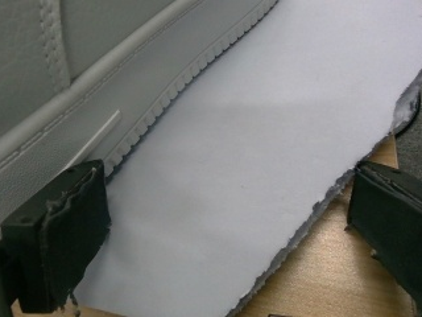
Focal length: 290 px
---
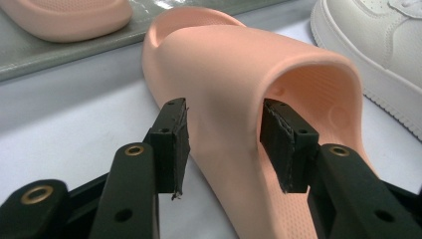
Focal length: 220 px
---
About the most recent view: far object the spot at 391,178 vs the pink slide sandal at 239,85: spot at 391,178
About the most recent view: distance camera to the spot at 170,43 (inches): 4.8
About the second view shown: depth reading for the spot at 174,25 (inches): 6.6
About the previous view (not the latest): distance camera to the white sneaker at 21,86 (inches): 2.8
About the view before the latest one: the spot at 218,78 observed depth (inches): 5.0
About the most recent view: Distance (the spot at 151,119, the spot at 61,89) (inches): 2.7
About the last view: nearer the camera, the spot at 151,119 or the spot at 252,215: spot at 252,215
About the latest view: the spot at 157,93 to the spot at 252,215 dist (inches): 3.7
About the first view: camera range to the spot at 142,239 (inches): 3.4
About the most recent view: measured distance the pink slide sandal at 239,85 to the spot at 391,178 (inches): 6.8
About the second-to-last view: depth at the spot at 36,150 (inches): 3.1
